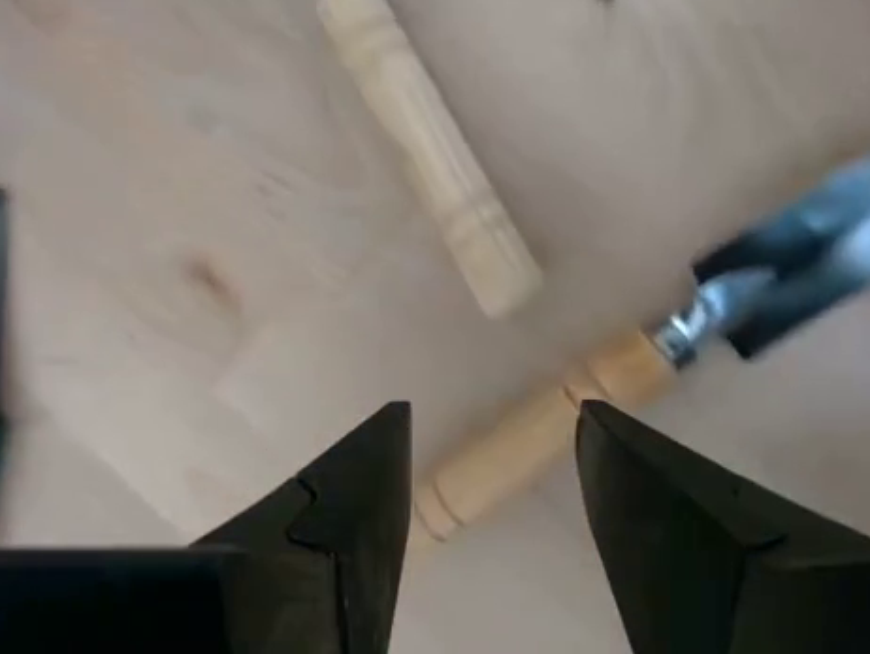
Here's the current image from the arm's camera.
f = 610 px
Input: Advance the TCP 11 centimeters along its approach direction: would it remain short of the wooden-handled trowel seen at (731, 327)? Yes or no?
Output: no
Input: hmm, the wooden-handled trowel seen at (731, 327)... left of my hand or right?
Output: right
